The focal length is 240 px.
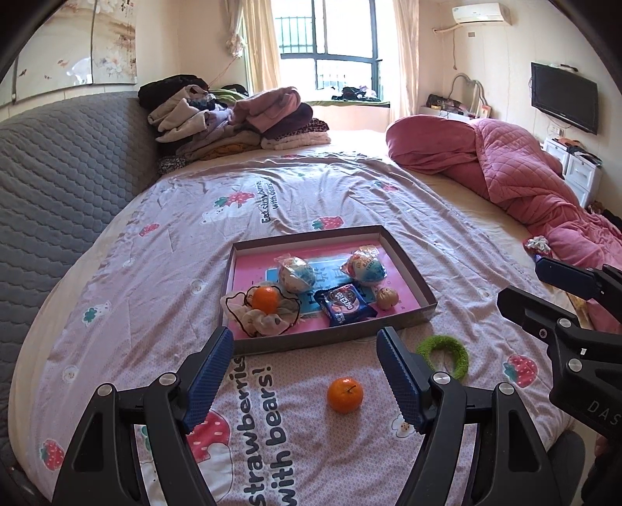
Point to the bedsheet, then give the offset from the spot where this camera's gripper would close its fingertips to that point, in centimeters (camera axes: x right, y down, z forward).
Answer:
(163,249), offset (-33.3, -7.6, 35.4)

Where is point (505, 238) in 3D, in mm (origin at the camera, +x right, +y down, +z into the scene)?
(528, -76, 475)

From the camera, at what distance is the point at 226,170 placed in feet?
2.849

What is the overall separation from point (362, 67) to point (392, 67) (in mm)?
623

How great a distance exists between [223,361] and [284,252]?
0.365 meters

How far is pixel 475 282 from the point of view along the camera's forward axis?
35.8 cm

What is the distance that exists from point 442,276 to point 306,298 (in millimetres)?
247

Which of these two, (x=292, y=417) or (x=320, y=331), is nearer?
(x=292, y=417)

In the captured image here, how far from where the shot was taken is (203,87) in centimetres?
103.0

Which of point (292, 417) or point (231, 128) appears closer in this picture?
point (292, 417)

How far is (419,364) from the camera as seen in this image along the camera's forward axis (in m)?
0.083

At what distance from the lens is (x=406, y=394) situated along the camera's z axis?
0.253 feet

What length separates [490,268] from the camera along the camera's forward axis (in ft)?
1.208

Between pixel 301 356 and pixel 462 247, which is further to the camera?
pixel 462 247

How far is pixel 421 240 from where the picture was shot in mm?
464

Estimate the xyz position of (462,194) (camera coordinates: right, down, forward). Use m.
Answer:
(0.537, -0.253, 0.679)

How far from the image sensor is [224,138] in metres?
1.128

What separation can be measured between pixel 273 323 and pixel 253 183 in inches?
22.48
